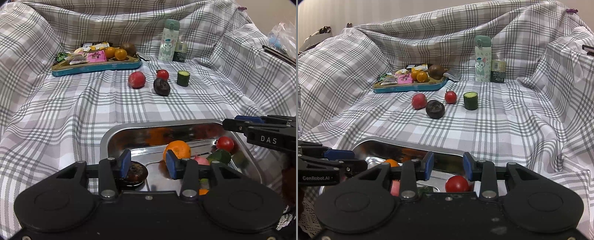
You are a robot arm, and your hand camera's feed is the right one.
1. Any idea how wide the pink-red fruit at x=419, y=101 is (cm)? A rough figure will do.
Probably around 4 centimetres.
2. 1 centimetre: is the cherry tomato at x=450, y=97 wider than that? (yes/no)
yes
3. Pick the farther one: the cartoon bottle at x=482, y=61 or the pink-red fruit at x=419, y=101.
I think the cartoon bottle.
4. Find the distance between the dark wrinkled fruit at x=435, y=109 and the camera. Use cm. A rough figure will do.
Depth: 32 centimetres.
